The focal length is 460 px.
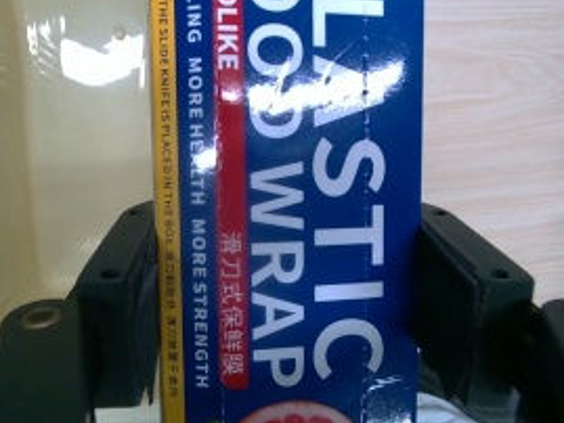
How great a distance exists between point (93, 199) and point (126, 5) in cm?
14.2

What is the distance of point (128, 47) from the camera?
31.2cm

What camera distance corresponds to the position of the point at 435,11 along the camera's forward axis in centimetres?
37.7

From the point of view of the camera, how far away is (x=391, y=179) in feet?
0.295

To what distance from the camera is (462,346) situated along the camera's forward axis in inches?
3.05

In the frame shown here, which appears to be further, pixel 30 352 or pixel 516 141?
pixel 516 141

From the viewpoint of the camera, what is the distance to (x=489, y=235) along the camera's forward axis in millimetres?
436

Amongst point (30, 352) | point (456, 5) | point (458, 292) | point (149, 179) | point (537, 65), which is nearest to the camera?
point (30, 352)

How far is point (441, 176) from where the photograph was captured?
0.408 meters

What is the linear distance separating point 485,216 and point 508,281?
15.26 inches

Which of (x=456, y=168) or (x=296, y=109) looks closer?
(x=296, y=109)

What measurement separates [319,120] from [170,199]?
3.2 cm

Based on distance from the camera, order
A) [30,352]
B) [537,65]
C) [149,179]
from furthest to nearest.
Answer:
[537,65]
[149,179]
[30,352]

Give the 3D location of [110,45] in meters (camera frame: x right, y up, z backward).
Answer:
(-0.122, 0.118, -0.308)

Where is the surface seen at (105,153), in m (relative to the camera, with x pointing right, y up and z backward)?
(-0.130, 0.042, -0.321)

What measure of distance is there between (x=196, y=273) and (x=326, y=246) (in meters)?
0.025

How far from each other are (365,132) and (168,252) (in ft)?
0.143

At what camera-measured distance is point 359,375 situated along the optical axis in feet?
0.299

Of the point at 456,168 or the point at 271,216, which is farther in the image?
the point at 456,168

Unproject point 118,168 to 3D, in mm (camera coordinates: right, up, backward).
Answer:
(-122, 32, -326)

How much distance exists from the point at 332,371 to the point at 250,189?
39 mm

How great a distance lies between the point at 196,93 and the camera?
0.081 m

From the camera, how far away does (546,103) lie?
426 millimetres
